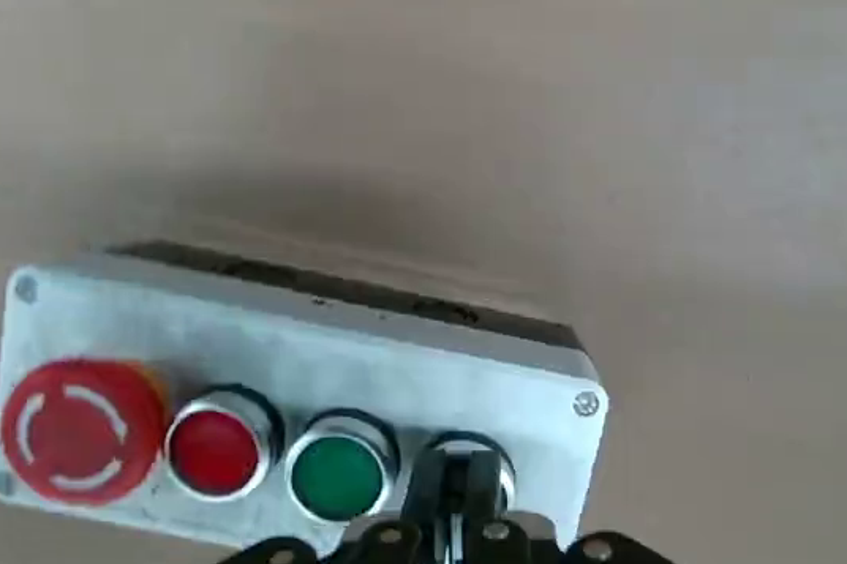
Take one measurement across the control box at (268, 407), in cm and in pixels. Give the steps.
Physical size ≈ 16.8 cm
Endpoints: (1, 356), (592, 470)
Size in pixels = √((592 - 1)² + (470 - 356)²) = 602 px
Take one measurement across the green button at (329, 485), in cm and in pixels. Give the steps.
Physical size ≈ 2.4 cm
Endpoints: (306, 509), (367, 448)
Size in pixels = √((367 - 306)² + (509 - 448)²) = 86 px
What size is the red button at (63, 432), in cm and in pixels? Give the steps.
Physical size ≈ 3.9 cm
Endpoints: (2, 432), (161, 432)
Size in pixels = 161 - 2 = 159 px
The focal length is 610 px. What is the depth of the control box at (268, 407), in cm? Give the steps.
Distance = focal length × physical size / size in pixels = 610 × 16.8 / 602 = 17.0 cm
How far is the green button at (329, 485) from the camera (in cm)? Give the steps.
Distance = focal length × physical size / size in pixels = 610 × 2.4 / 86 = 17.0 cm
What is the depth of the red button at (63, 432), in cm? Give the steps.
Distance = focal length × physical size / size in pixels = 610 × 3.9 / 159 = 15.0 cm
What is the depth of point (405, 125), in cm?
22.6
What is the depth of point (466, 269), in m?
0.233
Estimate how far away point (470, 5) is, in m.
0.221
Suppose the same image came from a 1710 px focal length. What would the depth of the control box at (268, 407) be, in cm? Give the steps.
Distance = focal length × physical size / size in pixels = 1710 × 16.8 / 602 = 47.7 cm
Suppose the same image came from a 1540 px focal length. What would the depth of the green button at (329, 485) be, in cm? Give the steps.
Distance = focal length × physical size / size in pixels = 1540 × 2.4 / 86 = 43.0 cm
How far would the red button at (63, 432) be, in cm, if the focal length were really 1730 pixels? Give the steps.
Distance = focal length × physical size / size in pixels = 1730 × 3.9 / 159 = 42.4 cm
